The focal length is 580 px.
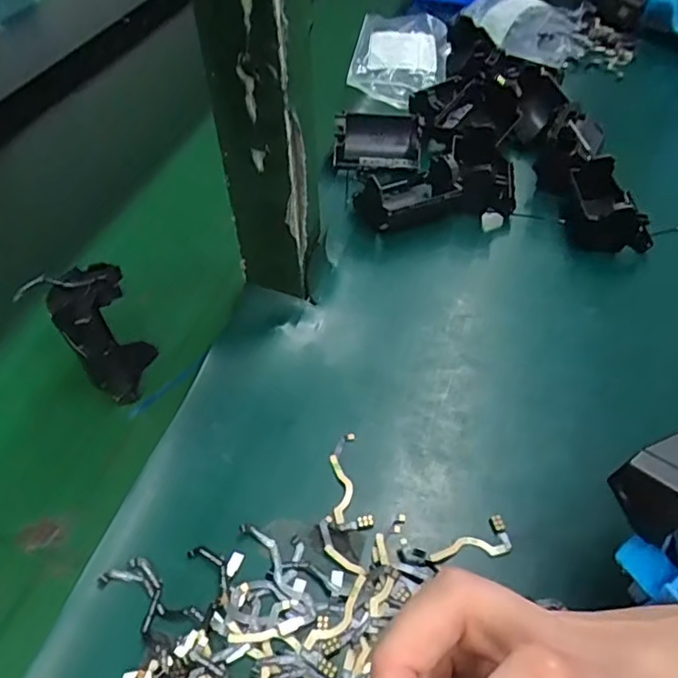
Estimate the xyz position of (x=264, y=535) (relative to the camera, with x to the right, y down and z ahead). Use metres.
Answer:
(-0.036, 0.094, 0.277)

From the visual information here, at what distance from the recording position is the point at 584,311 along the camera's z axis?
0.386 metres

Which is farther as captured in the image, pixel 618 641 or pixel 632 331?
pixel 632 331

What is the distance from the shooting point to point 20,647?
25.7 centimetres

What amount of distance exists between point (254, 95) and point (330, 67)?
0.348 m

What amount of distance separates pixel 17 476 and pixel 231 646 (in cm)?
15.1

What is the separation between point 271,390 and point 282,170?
0.400ft

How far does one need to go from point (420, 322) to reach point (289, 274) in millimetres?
91

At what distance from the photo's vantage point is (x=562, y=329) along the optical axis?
377mm

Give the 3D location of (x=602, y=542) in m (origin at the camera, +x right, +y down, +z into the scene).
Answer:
(0.126, 0.097, 0.279)

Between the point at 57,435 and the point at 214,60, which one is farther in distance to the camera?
the point at 57,435

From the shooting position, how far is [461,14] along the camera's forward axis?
2.128 feet

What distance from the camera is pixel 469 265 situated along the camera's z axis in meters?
0.417

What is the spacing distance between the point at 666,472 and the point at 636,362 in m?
0.164

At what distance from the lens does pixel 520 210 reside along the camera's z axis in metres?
0.455

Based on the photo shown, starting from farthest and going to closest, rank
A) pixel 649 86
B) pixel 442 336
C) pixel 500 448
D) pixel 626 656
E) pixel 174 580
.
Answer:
1. pixel 649 86
2. pixel 442 336
3. pixel 500 448
4. pixel 174 580
5. pixel 626 656

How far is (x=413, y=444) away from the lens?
0.314 metres

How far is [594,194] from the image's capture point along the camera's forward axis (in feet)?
1.540

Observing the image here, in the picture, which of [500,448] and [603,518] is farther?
[500,448]

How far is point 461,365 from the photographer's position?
35.2cm

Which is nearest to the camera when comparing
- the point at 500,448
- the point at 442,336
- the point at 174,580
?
the point at 174,580

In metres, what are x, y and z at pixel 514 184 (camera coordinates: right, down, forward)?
(0.141, -0.123, 0.467)

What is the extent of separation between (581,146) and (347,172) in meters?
0.184
